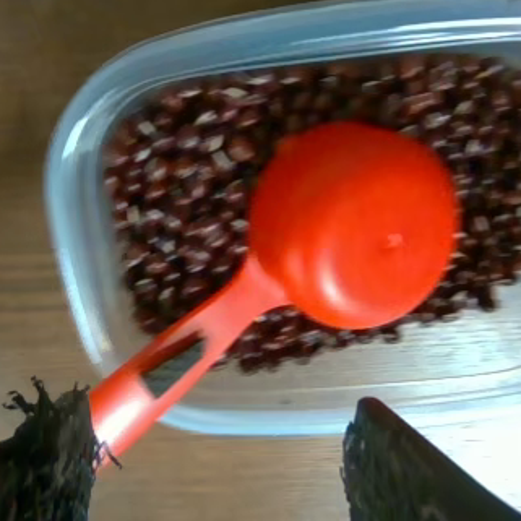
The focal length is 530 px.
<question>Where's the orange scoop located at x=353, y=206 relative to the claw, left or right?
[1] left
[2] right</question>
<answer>2</answer>
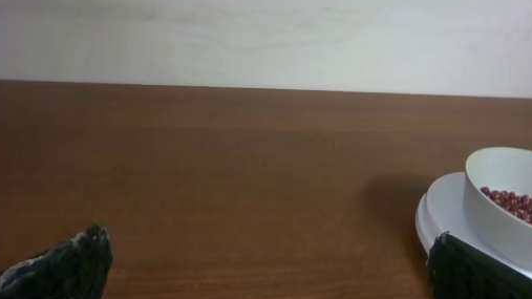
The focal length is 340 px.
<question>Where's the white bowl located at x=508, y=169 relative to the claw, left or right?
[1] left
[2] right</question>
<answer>2</answer>
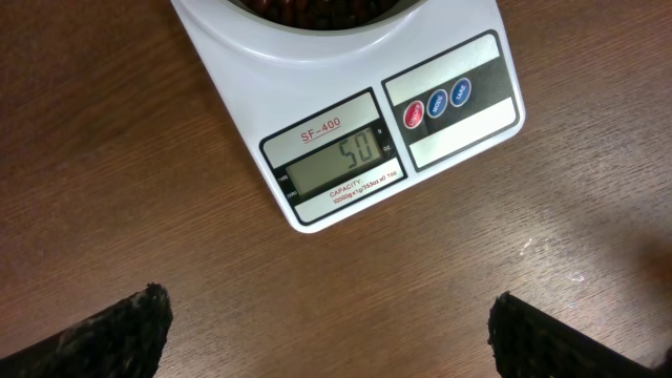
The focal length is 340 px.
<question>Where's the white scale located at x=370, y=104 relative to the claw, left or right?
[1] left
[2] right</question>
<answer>2</answer>
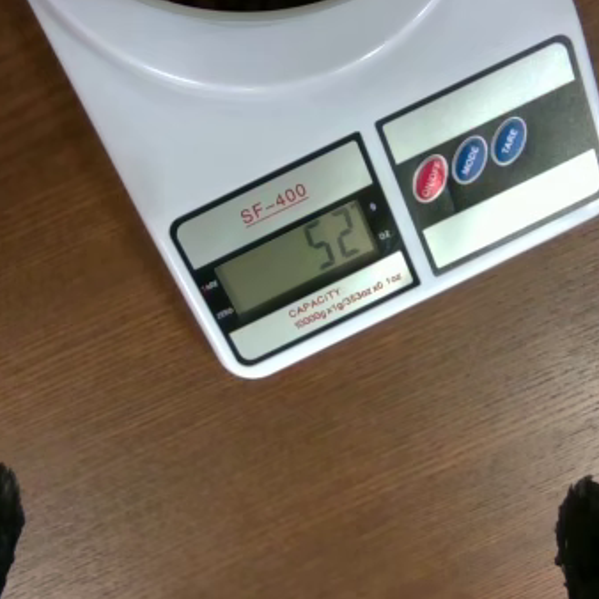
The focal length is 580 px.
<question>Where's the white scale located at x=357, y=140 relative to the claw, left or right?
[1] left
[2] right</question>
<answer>2</answer>
